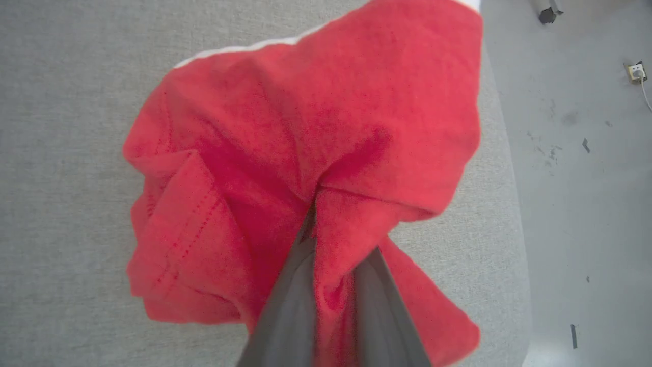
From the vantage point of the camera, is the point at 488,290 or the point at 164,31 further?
the point at 488,290

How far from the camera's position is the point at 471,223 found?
21.4 centimetres

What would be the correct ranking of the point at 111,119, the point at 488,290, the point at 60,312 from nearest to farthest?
the point at 60,312
the point at 111,119
the point at 488,290

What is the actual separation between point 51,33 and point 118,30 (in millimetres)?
35

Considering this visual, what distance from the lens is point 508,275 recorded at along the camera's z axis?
0.21 m

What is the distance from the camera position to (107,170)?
129 mm

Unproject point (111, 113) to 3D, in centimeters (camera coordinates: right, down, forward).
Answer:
(-11.9, -3.9, 13.5)

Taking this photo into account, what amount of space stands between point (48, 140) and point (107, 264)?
71mm

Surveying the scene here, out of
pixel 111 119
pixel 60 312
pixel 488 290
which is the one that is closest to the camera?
pixel 60 312

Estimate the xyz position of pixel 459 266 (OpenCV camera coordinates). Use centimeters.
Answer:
(10.7, 6.6, 19.9)

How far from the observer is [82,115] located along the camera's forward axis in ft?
0.43

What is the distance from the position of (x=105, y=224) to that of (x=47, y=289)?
0.127 feet

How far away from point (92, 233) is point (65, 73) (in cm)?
9.1

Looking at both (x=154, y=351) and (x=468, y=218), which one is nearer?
(x=154, y=351)

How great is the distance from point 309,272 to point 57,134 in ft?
0.51

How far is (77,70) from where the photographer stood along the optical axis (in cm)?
13.4

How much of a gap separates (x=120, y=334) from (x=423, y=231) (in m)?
0.20

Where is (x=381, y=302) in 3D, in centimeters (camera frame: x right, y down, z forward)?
(1.4, 2.9, 6.1)

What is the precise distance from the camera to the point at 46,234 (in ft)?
0.38

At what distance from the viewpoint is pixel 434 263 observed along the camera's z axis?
19.1 centimetres

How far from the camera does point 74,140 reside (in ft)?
0.42

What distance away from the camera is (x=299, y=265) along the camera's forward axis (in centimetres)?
7.0

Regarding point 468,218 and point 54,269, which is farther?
point 468,218
